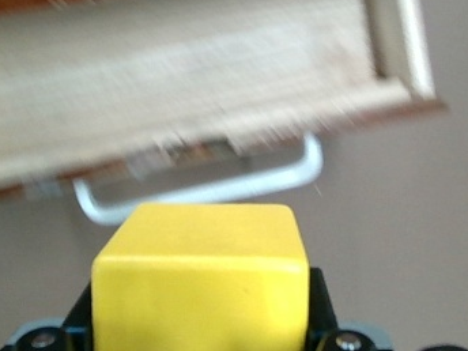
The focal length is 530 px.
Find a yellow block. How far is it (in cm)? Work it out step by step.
Pixel: (200, 286)
Endpoints: (93, 316), (306, 316)
Size in pixels = 306 - 93 = 213 px
True size ~ 4.9 cm
Distance from the camera = focal length * true size / size in pixels = 530 * 4.9 / 213 = 12.2 cm
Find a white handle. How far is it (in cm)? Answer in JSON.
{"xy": [291, 176], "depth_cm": 34.6}
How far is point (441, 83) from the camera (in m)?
0.545
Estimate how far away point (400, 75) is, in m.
0.370
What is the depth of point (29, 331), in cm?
11.9
